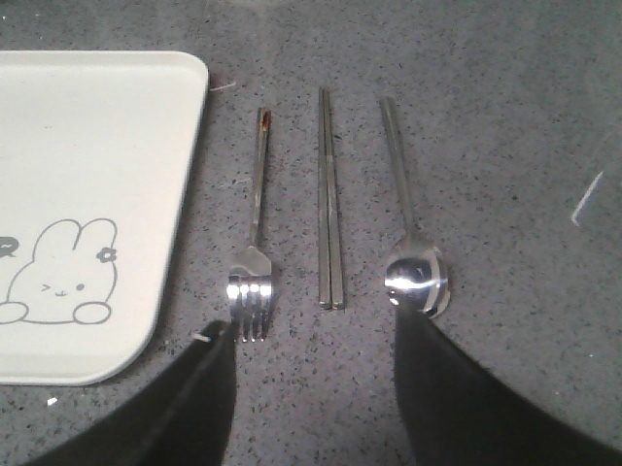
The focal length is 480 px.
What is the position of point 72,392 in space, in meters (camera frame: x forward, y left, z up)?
(0.241, 0.118, -0.085)

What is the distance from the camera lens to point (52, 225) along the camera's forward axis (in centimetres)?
30.0

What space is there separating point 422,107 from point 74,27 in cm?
31.9

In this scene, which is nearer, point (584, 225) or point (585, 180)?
point (584, 225)

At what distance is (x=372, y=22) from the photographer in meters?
0.434

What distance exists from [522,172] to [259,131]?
183 mm

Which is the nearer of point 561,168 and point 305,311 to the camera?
point 305,311

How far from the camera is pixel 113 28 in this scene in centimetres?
43.4

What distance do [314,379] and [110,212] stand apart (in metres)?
0.167

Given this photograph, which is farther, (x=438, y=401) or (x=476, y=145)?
(x=476, y=145)

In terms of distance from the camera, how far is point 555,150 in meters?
0.334

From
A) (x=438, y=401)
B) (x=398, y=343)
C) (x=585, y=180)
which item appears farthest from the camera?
(x=585, y=180)

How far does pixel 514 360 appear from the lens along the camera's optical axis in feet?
0.809

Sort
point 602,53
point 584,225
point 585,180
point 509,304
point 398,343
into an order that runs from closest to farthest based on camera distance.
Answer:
point 398,343, point 509,304, point 584,225, point 585,180, point 602,53

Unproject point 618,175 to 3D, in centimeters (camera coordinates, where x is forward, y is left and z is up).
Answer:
(32.0, -20.6, 3.1)

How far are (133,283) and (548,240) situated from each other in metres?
0.246

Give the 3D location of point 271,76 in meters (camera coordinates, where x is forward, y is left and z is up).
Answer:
(0.390, 0.029, 0.118)

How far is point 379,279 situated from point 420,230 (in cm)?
4.4

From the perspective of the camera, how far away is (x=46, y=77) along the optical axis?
38.9 centimetres

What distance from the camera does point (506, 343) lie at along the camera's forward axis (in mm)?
252

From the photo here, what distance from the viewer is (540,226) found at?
296mm

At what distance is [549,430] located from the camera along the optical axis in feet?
0.221

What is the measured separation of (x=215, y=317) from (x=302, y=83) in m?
0.208
